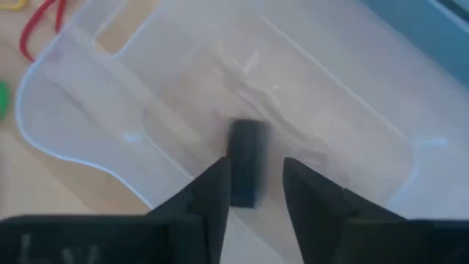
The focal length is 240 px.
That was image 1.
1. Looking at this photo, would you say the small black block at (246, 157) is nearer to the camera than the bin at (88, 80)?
Yes
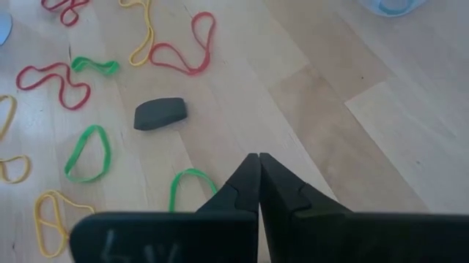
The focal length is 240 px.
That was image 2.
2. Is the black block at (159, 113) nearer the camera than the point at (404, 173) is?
No
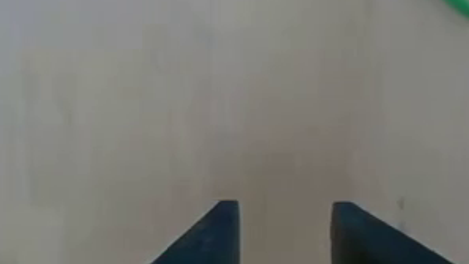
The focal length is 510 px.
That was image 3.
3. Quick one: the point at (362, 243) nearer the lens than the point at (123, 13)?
Yes
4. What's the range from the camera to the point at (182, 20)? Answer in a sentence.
Seen from the camera, the point at (182, 20) lies at a depth of 164 mm.
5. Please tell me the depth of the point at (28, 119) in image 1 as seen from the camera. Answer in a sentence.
The estimated depth of the point at (28, 119) in image 1 from the camera is 173 mm.
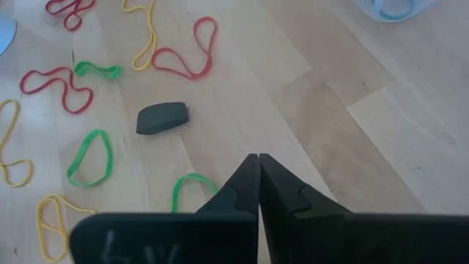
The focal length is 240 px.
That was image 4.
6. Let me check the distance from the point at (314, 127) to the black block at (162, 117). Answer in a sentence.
Between the point at (314, 127) and the black block at (162, 117), the distance is 139 mm.
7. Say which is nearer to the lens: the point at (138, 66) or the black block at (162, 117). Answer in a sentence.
Out of the point at (138, 66) and the black block at (162, 117), closest to the camera is the black block at (162, 117).
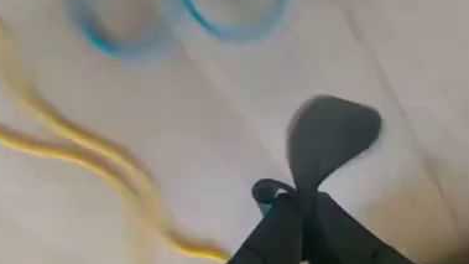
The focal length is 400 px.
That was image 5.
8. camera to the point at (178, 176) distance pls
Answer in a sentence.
The distance from the camera to the point at (178, 176) is 147 mm.
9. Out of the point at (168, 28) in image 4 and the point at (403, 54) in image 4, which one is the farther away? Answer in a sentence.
Comparing the point at (403, 54) in image 4 and the point at (168, 28) in image 4, the more distant object is the point at (168, 28) in image 4.
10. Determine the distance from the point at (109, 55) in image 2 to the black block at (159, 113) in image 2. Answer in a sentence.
Taking depth into account, the point at (109, 55) in image 2 and the black block at (159, 113) in image 2 are 135 mm apart.
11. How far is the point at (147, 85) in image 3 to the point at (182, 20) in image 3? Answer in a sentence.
The point at (147, 85) in image 3 and the point at (182, 20) in image 3 sit about 24 mm from each other.
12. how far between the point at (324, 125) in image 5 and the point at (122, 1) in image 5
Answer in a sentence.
Measured point to point, the point at (324, 125) in image 5 and the point at (122, 1) in image 5 are 76 mm apart.
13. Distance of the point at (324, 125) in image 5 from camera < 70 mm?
No
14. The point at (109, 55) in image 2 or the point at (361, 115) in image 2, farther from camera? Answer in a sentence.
Out of the point at (109, 55) in image 2 and the point at (361, 115) in image 2, the one further from the camera is the point at (109, 55) in image 2.
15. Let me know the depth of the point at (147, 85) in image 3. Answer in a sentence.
Looking through the camera, the point at (147, 85) in image 3 is about 164 mm away.
